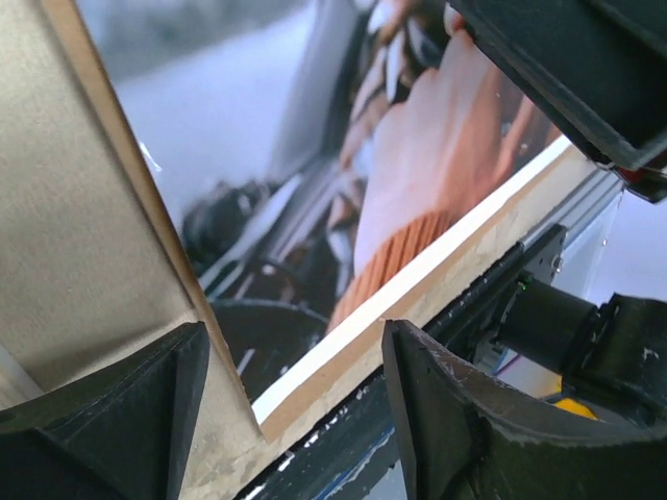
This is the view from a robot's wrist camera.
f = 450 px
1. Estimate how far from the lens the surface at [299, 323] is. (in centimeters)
Approximately 19.9 cm.
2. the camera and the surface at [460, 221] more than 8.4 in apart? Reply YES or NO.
YES.
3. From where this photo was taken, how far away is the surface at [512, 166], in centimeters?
30.3 cm from the camera.
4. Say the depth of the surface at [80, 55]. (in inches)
It's roughly 4.0 in from the lens.
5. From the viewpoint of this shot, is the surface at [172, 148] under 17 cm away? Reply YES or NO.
YES.
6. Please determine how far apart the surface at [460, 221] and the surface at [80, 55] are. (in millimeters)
I get 225 mm.
